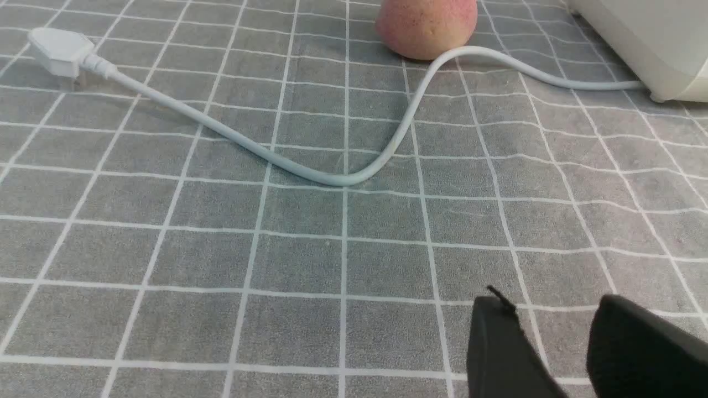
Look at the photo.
Measured in 3D, the distance from the plug at 58,51 to pixel 578,211 is thirty-three centimetres.
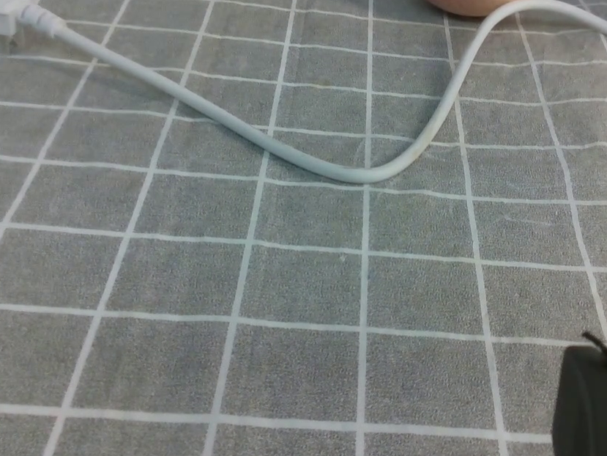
Measured in 3D, the distance from pixel 570,444 to pixel 176,58 is twenty-eight centimetres.
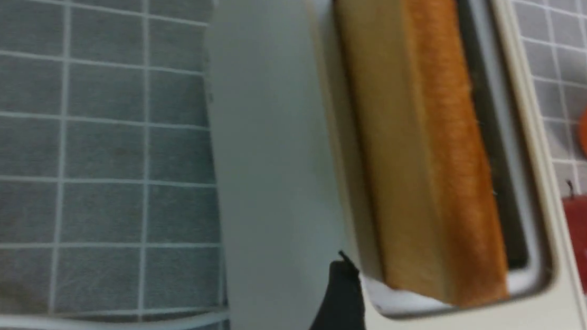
Measured in 3D, the distance from pixel 577,19 to the toasted slice at 468,180 is forty-seven centimetres.
